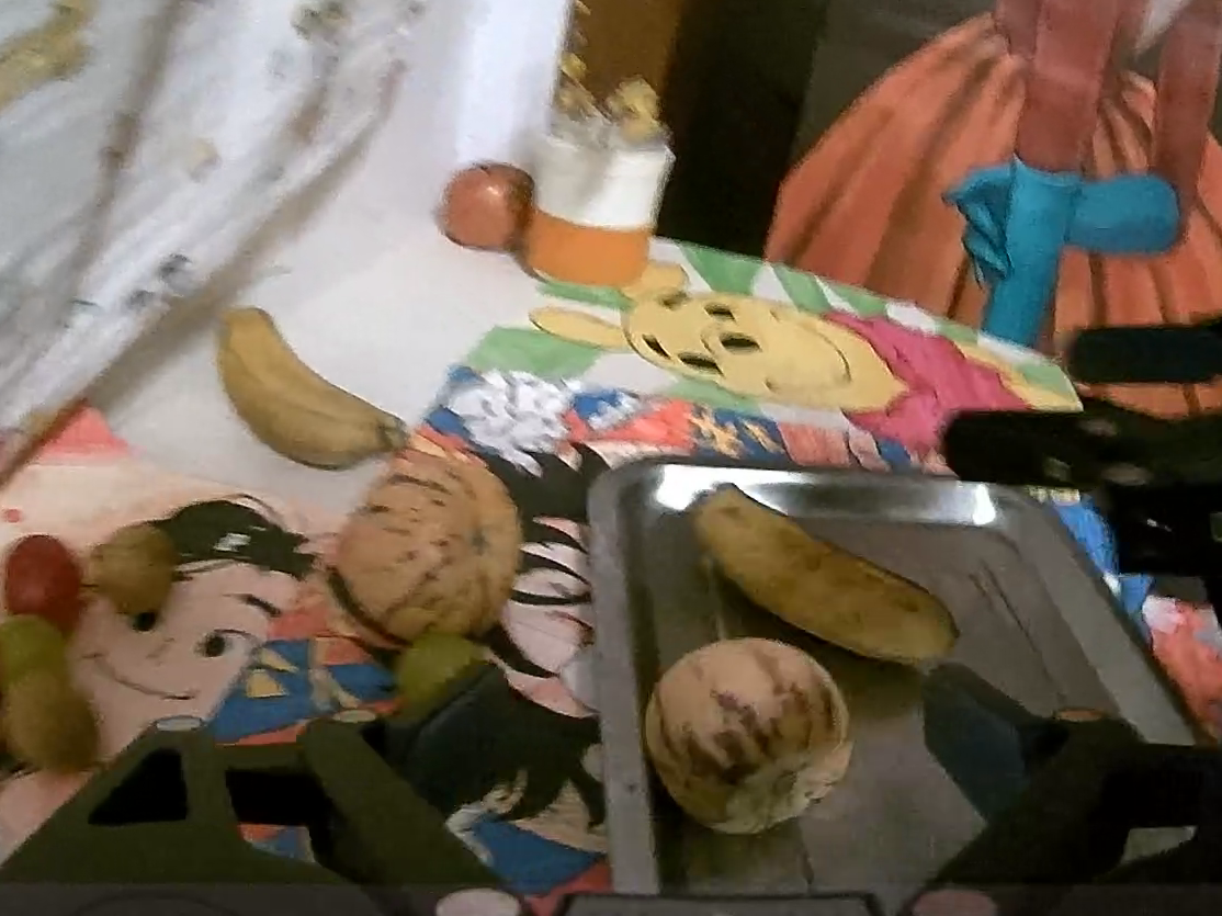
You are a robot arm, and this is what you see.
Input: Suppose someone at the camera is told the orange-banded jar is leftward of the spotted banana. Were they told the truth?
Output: yes
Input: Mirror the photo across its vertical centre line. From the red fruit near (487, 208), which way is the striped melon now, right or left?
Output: left
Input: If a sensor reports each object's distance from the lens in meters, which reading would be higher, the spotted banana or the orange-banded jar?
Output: the orange-banded jar
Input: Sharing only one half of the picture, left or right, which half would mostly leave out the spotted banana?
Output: left
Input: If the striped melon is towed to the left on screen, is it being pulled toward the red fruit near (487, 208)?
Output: yes
